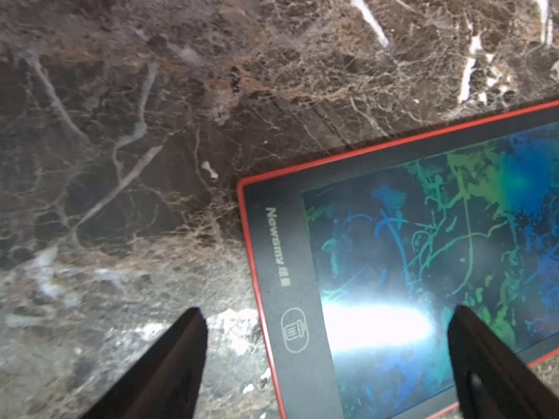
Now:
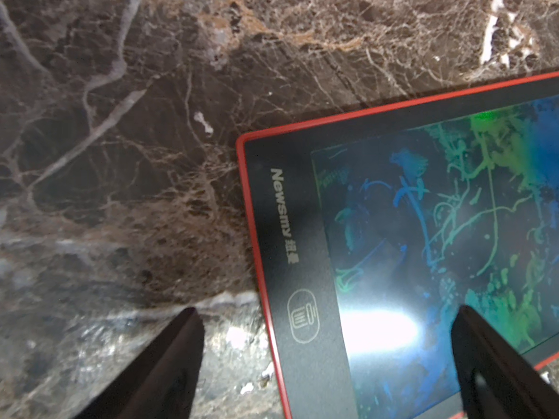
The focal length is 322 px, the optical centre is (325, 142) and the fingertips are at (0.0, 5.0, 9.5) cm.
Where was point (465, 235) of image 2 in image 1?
[441, 259]
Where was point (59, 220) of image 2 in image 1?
[96, 254]
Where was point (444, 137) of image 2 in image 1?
[422, 173]
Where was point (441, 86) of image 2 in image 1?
[420, 126]
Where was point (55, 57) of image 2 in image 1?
[90, 123]
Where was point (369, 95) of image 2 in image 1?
[353, 138]
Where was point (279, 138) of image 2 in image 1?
[273, 181]
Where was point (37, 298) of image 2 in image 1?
[81, 315]
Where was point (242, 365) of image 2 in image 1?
[244, 369]
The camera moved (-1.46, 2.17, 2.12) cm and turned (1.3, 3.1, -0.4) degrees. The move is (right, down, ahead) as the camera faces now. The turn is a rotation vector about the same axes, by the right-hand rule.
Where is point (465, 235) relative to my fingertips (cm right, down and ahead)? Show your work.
Match in image 1: (441, 259)
Lens distortion: small
With the camera's turn undone = (441, 259) rotated by (-1.3, -3.1, 0.4) degrees = (422, 266)
Disparity in x = 422 - 465 = -43 px
Pixels from centre = 422 - 325 = 97 px
Depth = (focal length × move right - pixels from centre × move ahead) / disparity = (322 × (-1.46) - 97 × 2.12) / (-43) = (-470.12 - 205.64) / (-43) = -675.76 / (-43) = 15.7 cm
Right of the camera ≈ 6.8 cm
Down from the camera ≈ 4.3 cm
Offset = (right, down, depth) - fingertips = (6.8, 4.3, 15.7) - (0.0, 5.0, 9.5) = (6.8, -0.7, 6.2) cm
Is that point where the fingertips would close? no
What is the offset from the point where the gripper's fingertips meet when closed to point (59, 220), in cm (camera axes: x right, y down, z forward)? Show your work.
Match in image 1: (96, 254)
Lens distortion: small, but non-square pixels can throw off triangulation
Estimated depth ≈ 10.7 cm
Right of the camera = (x - centre x) × depth / focal length = (59 - 325) × 10.7 / 322 = -8.8 cm
Down from the camera = (y - centre y) × depth / focal length = (220 - 142) × 10.7 / 322 = 2.6 cm
Offset = (right, down, depth) - fingertips = (-8.8, 2.6, 10.7) - (0.0, 5.0, 9.5) = (-8.8, -2.4, 1.2) cm
Is that point where the fingertips would close? no
